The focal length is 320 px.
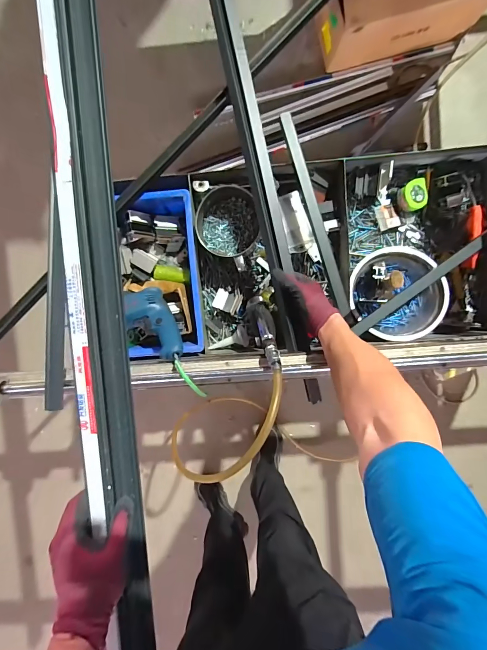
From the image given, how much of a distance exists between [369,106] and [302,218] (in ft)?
2.70

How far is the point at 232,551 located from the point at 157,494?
43.0 cm

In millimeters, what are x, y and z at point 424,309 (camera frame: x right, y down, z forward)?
(407, -35, 747)

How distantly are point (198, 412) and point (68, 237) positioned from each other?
1.01 meters

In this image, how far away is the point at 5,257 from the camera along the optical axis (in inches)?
49.87

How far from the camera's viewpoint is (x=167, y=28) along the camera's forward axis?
1288 mm

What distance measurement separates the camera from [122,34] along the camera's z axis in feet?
4.22

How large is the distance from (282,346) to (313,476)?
33.31 inches

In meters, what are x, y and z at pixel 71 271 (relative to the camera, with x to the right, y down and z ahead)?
(-0.204, -0.063, 0.376)

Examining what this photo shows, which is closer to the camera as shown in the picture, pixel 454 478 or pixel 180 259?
pixel 454 478

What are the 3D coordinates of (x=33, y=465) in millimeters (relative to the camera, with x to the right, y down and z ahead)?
(-863, 580, 1280)

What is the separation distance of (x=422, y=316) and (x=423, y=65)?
1.10 meters

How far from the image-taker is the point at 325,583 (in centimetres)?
63.2

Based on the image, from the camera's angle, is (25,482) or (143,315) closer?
(143,315)

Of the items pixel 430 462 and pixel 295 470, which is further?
pixel 295 470

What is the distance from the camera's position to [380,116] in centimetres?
123.5

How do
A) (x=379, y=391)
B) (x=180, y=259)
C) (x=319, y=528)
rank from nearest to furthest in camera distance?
(x=379, y=391) < (x=180, y=259) < (x=319, y=528)

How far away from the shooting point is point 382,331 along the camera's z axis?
0.77 metres

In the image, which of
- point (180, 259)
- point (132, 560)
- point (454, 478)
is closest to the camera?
point (454, 478)

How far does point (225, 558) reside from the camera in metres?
0.98

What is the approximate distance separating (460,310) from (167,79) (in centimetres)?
130.9

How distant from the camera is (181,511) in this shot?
51.61 inches

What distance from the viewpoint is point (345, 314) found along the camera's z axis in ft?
2.29
